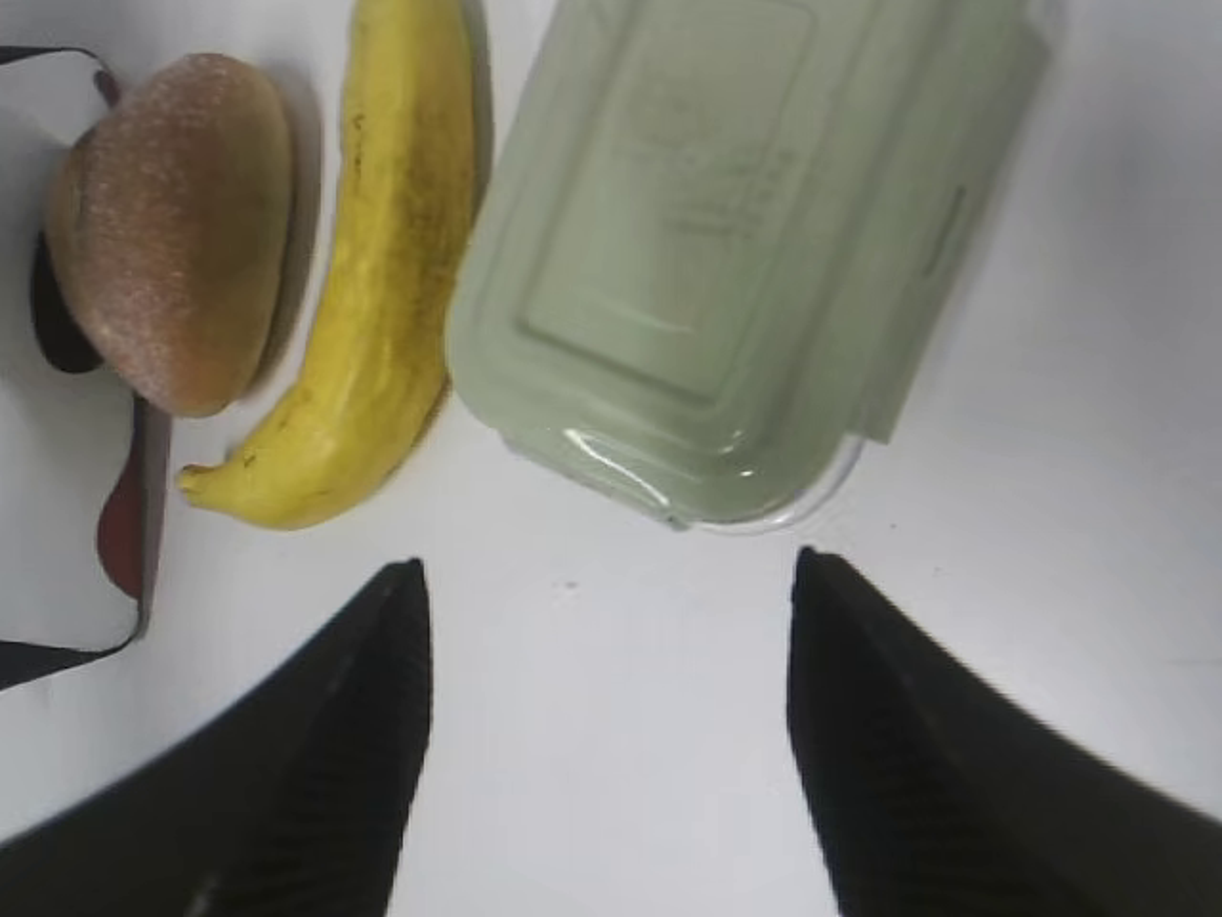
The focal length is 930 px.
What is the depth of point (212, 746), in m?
0.08
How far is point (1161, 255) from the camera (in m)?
0.21
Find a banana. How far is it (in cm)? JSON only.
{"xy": [384, 287], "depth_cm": 25.9}
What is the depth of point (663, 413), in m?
0.19
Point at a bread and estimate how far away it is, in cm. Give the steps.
Pixel: (174, 230)
Edge pixels: (142, 396), (191, 55)
Span in pixels = √((191 − 142)² + (396 − 55)²) = 345 px
Actual span ≈ 10.7 cm
Depth = focal length × actual span ÷ span in pixels = 930 × 10.7 ÷ 345 = 28.8 cm
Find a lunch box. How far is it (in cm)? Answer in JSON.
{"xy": [745, 251], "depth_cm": 18.7}
